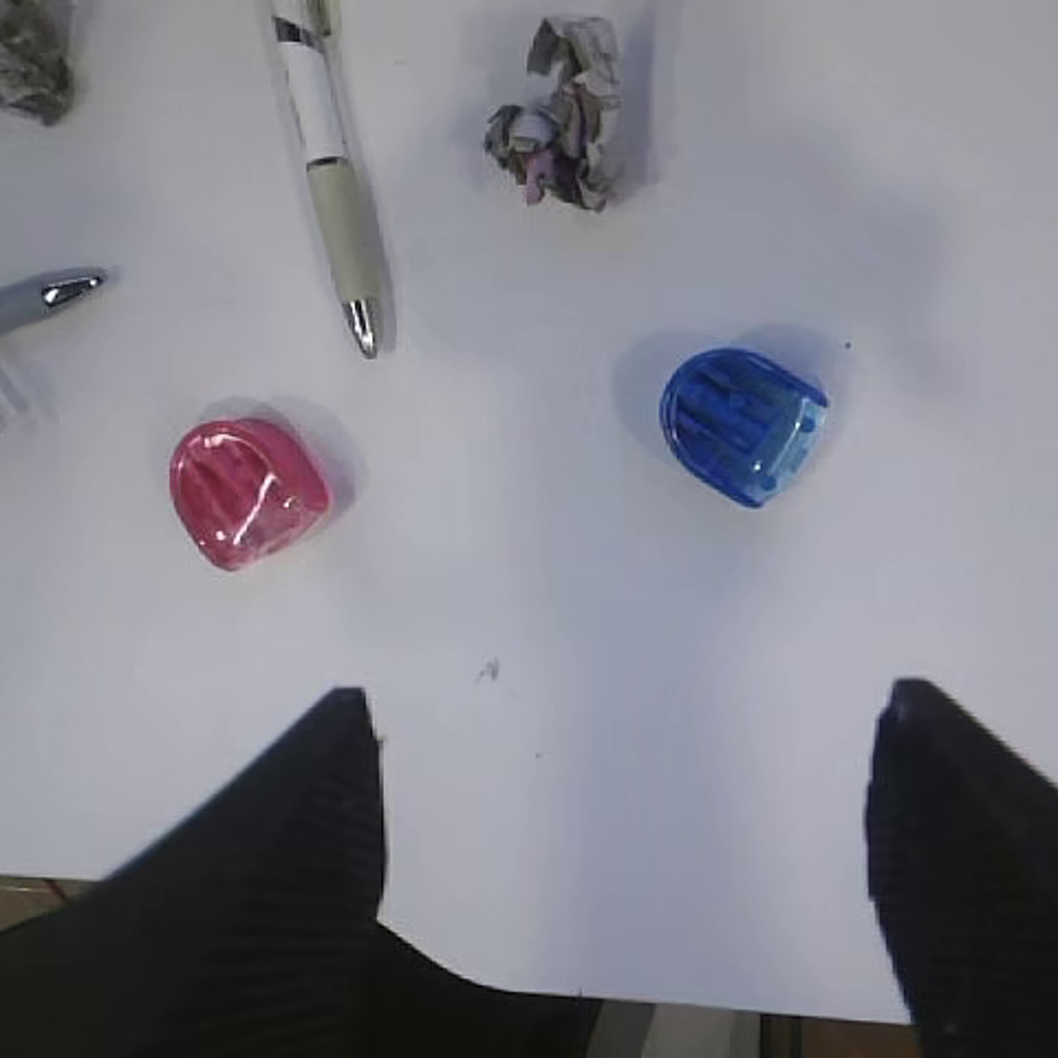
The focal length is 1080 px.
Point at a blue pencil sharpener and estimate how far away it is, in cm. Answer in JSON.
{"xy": [739, 417], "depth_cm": 28.1}
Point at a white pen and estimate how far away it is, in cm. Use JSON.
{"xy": [347, 225], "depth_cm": 30.0}
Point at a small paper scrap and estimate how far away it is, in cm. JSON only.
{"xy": [547, 142], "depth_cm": 27.7}
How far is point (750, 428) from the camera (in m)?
0.28
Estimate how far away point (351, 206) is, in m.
0.30
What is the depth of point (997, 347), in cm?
28.3
